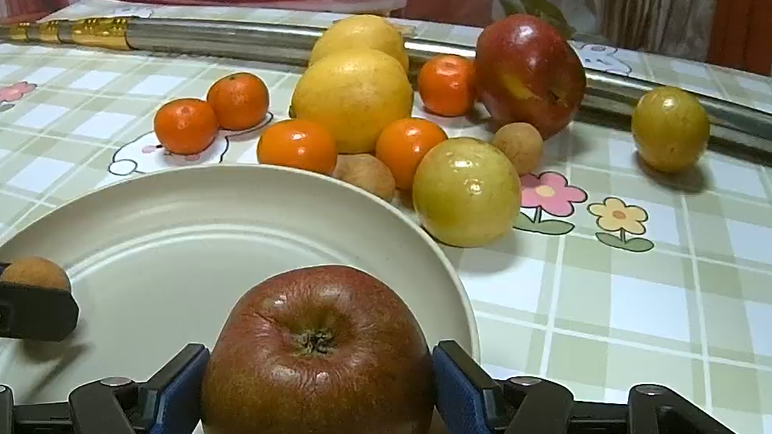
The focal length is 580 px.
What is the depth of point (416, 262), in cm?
21.3
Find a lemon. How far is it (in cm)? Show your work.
Pixel: (358, 30)
Edges: (320, 38), (402, 44)
Apparent size = √((402 − 320)² + (44 − 38)²) = 82 px
Physical size ≈ 5.1 cm
Depth = focal length × physical size ÷ apparent size = 580 × 5.1 ÷ 82 = 36.1 cm
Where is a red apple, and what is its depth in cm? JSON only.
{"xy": [529, 75], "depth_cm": 28.4}
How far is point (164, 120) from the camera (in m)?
0.315
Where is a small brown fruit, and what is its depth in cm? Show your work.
Pixel: (521, 141)
Edges: (505, 125), (540, 166)
Apparent size = √((540 − 505)² + (166 − 125)²) = 54 px
Physical size ≈ 2.8 cm
Depth = focal length × physical size ÷ apparent size = 580 × 2.8 ÷ 54 = 30.1 cm
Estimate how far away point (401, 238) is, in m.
0.221
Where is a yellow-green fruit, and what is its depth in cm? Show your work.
Pixel: (465, 186)
Edges: (412, 192), (520, 192)
Apparent size = 520 − 412 = 108 px
Physical size ≈ 4.8 cm
Depth = focal length × physical size ÷ apparent size = 580 × 4.8 ÷ 108 = 25.8 cm
